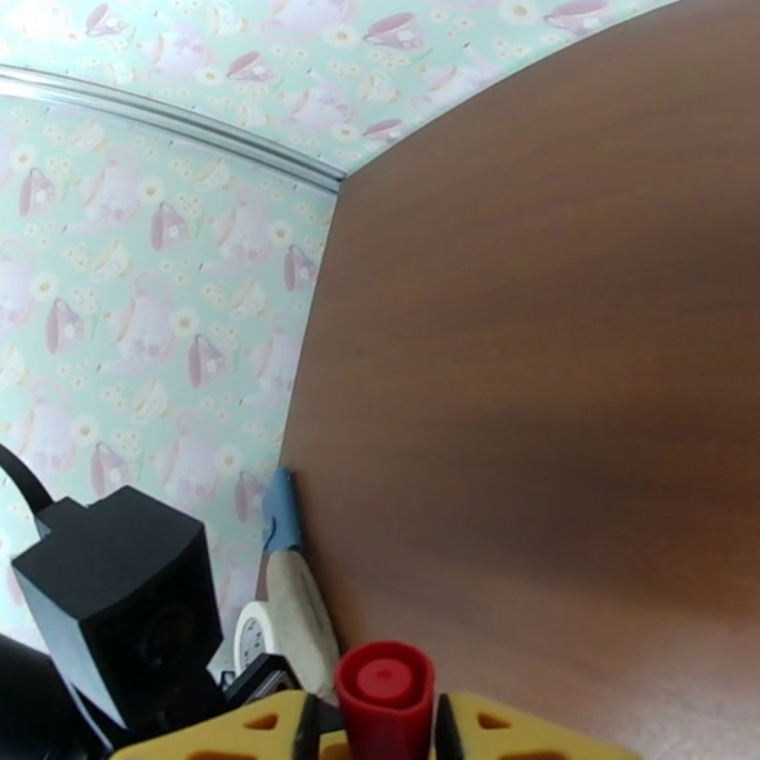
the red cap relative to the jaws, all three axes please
Left by 4 mm, then up by 12 mm, then back by 4 mm.
